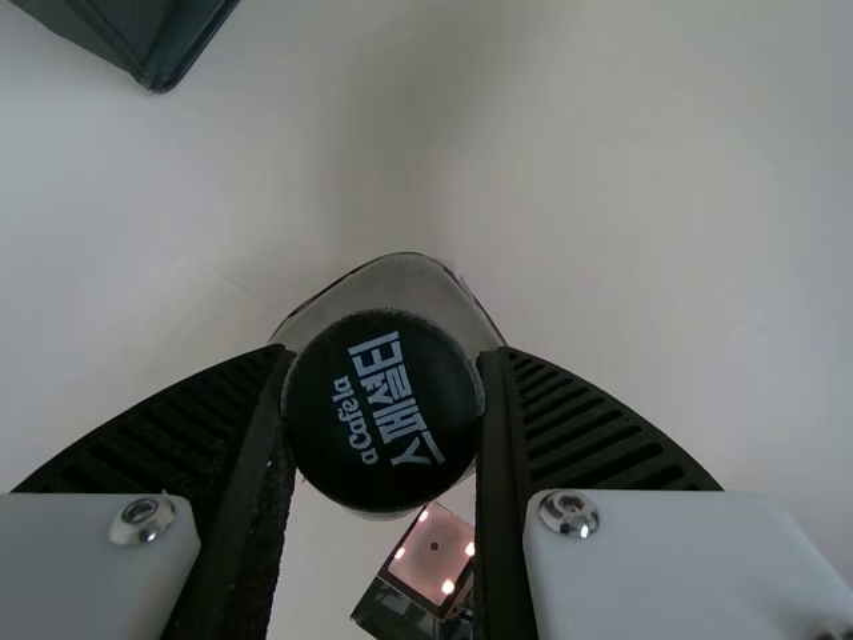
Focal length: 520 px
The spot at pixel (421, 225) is 0.0 centimeters above the table.
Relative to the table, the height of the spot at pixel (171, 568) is 20.3 centimeters.
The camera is 26.8 centimeters above the table.
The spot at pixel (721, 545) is 20.2 centimeters above the table.
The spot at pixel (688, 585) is 20.6 centimeters above the table.
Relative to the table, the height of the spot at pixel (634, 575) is 20.5 centimeters.
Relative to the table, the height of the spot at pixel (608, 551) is 20.2 centimeters.
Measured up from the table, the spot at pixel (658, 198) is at 0.0 centimeters.
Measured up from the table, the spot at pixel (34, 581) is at 20.6 centimeters.
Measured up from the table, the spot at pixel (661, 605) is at 20.8 centimeters.
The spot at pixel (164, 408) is 17.0 centimeters above the table.
